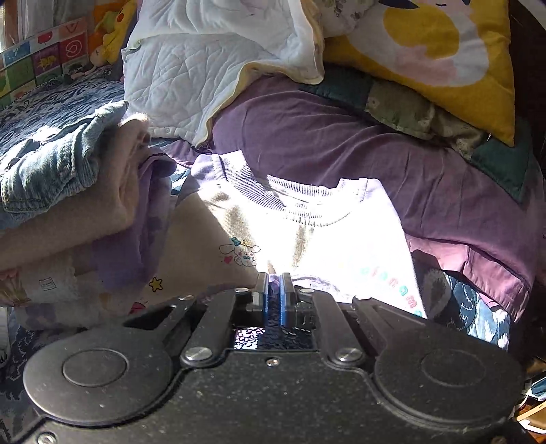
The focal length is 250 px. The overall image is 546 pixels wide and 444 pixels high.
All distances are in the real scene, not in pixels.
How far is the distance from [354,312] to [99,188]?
0.154 metres

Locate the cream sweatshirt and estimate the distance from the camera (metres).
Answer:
[307,232], 0.196 metres

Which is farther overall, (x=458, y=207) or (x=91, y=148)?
(x=458, y=207)

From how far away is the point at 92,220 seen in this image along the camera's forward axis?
0.138 metres

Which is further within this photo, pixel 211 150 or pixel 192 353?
pixel 211 150

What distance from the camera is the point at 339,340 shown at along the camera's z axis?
68 mm

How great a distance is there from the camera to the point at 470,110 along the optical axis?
0.918ft

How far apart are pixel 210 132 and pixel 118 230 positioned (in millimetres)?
285

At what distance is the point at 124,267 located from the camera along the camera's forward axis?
162 mm

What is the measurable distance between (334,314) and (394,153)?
0.300m

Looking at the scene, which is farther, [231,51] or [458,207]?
[231,51]

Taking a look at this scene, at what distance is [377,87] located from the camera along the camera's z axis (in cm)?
35.0

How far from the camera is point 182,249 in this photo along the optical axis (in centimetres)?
18.7

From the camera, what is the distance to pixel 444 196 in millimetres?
275

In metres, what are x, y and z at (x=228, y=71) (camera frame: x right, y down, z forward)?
(-0.080, -0.262, 0.389)

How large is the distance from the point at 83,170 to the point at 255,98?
0.996 feet

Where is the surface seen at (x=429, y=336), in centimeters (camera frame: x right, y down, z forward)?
(4.9, 3.7, 6.3)

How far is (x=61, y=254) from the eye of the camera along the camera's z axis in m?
0.141
